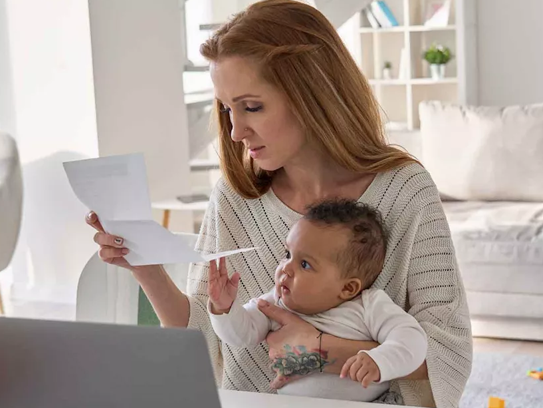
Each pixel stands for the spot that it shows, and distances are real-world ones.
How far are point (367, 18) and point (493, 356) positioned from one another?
377 centimetres

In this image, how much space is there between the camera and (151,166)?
4.86 meters

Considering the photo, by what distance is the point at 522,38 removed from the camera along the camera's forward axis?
6.47 metres

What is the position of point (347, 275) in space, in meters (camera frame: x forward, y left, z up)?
(1.53, -0.12, -0.11)

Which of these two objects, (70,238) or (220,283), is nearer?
(220,283)

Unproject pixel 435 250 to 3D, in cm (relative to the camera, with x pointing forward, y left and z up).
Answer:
(158, -27, -8)

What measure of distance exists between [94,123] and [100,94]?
14 centimetres

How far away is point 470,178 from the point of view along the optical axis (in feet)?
14.1

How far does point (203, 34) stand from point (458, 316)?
4378 mm

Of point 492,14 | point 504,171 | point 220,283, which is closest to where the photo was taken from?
point 220,283

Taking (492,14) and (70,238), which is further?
(492,14)

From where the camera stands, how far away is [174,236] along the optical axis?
1.22 m

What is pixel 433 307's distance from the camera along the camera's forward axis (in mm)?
1553

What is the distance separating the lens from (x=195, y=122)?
16.9 feet

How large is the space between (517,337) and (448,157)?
3.08 ft

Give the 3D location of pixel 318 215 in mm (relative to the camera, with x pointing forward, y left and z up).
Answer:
(1557, -75, -18)

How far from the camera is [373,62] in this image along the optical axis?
23.1 ft

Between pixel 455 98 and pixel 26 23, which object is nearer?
pixel 26 23

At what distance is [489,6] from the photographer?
6517mm

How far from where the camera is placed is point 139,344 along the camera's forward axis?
0.84m

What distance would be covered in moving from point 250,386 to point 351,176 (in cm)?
40

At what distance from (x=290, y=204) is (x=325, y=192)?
0.24 feet

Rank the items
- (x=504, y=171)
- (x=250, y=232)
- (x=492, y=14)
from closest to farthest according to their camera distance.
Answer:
(x=250, y=232) < (x=504, y=171) < (x=492, y=14)
